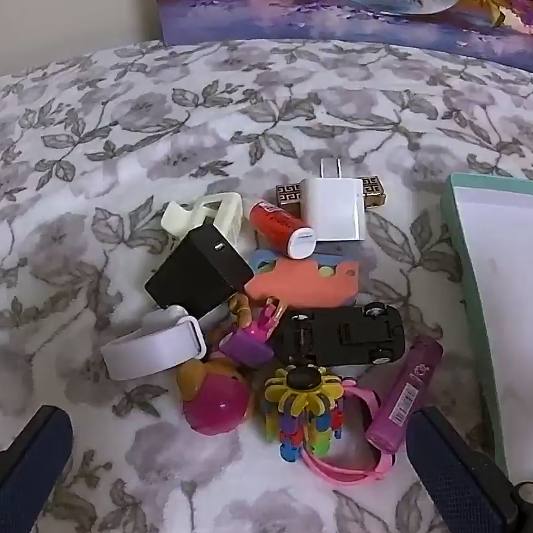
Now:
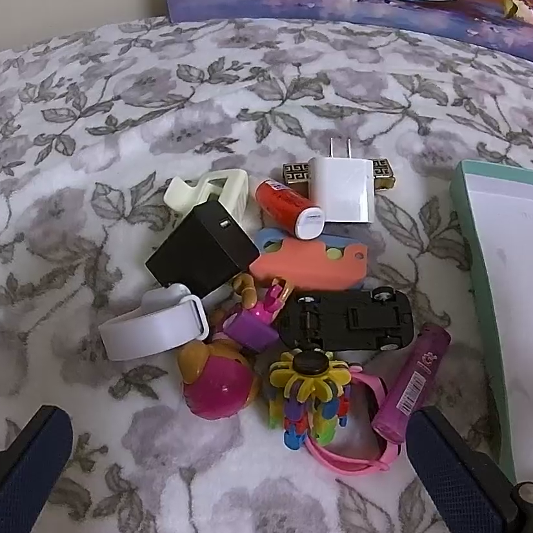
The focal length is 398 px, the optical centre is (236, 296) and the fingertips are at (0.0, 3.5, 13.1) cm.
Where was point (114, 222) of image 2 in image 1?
[114, 247]
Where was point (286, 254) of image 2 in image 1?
[279, 274]
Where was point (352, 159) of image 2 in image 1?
[342, 179]
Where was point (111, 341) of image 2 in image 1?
[113, 361]
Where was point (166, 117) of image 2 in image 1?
[162, 142]
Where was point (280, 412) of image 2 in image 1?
[276, 426]
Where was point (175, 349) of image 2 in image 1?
[174, 368]
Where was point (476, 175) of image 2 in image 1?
[466, 188]
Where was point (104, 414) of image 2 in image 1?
[108, 432]
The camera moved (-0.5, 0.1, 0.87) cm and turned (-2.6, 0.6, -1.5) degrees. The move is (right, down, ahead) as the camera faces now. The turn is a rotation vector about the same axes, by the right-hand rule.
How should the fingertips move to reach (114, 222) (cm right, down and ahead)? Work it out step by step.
Match in image 1: (114, 247)
Lens distortion: small
Corrected for the turn = (114, 247) rotated by (2.6, -0.6, 1.5) degrees = (110, 225)
Parallax in x = 110 - 114 = -4 px, too small to triangulate
Estimated depth ~ 28.3 cm
Right of the camera ~ -9.1 cm
Down from the camera ~ -5.4 cm
Offset = (right, down, depth) - fingertips = (-9.1, -5.4, 28.3) - (0.0, 3.5, 13.1) = (-9.1, -8.9, 15.2) cm
Between the fingers? no
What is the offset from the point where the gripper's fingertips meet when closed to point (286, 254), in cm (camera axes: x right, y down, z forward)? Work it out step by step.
Match in image 1: (279, 274)
Lens distortion: small
Corrected for the turn = (279, 274) rotated by (2.6, -0.6, 1.5) degrees = (276, 257)
Parallax in x = 276 - 286 = -10 px
Pixels from centre = 276 - 236 = 40 px
Depth = (focal length * move right - pixels from centre * move ahead) / parallax = (398 * (-0.5) - 40 * 0.87) / (-10) = (-199 - 34.8) / (-10) = -233.8 / (-10) = 23.4 cm
Right of the camera = (x - centre x) * depth / focal length = (286 - 236) * 23.4 / 398 = 2.9 cm
Down from the camera = (y - centre y) * depth / focal length = (254 - 296) * 23.4 / 398 = -2.5 cm
Offset = (right, down, depth) - fingertips = (2.9, -2.5, 23.4) - (0.0, 3.5, 13.1) = (2.9, -6.0, 10.3) cm
Between the fingers? no
